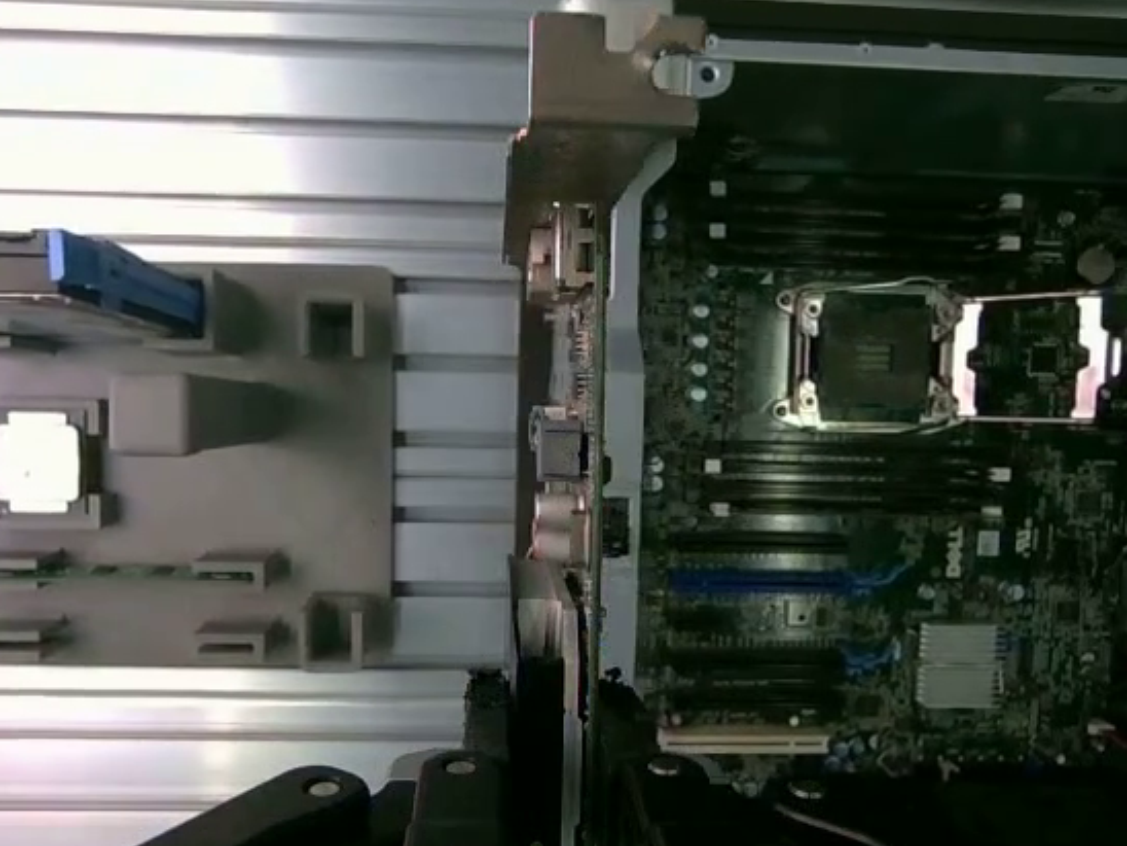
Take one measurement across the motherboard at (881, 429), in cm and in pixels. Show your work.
Physical size ~ 30.6 cm
Edge pixels: (855, 769), (901, 178)
Size in the image = sqrt((901 - 855)**2 + (769 - 178)**2) = 593 px
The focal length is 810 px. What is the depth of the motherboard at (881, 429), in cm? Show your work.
Distance = focal length * physical size / size in the image = 810 * 30.6 / 593 = 41.8 cm
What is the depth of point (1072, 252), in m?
0.41
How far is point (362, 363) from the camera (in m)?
0.42
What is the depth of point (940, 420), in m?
0.41
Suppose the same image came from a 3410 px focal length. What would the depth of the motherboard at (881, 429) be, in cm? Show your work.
Distance = focal length * physical size / size in the image = 3410 * 30.6 / 593 = 176.0 cm
